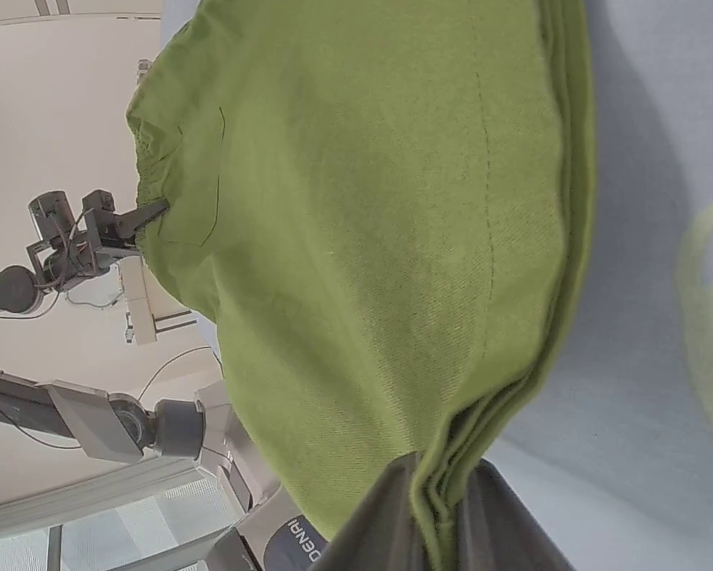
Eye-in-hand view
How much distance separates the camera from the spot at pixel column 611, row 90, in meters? 0.064 m
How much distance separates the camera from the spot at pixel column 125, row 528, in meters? 2.251 m
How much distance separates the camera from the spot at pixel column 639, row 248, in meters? 0.068 m
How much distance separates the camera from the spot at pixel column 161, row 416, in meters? 0.489 m
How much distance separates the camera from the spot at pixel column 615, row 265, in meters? 0.073 m
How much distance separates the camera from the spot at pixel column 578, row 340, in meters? 0.085 m
